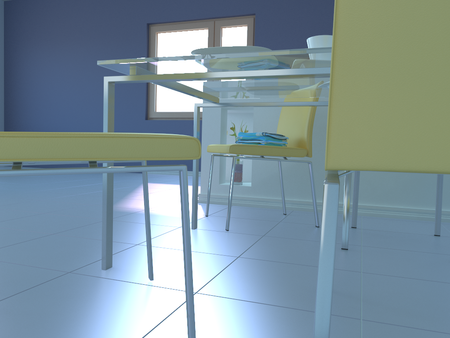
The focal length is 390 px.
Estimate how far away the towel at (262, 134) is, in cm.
192.3
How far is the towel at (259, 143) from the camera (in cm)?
192.9
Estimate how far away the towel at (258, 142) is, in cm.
192.3
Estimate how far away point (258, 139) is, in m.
1.911
